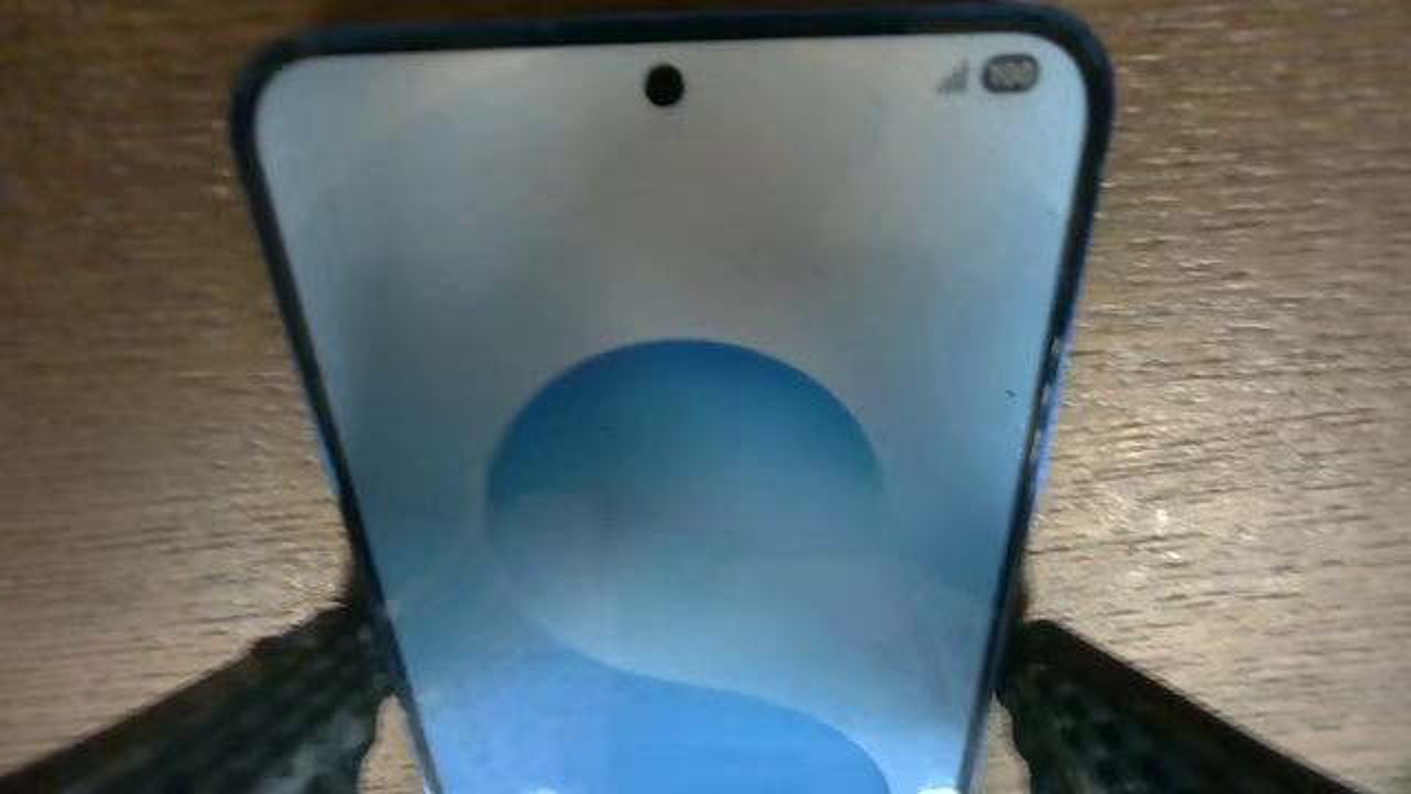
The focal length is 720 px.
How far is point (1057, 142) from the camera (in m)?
0.06
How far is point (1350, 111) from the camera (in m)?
0.07
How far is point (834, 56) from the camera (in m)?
0.06
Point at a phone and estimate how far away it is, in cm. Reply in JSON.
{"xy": [673, 250], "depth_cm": 6.7}
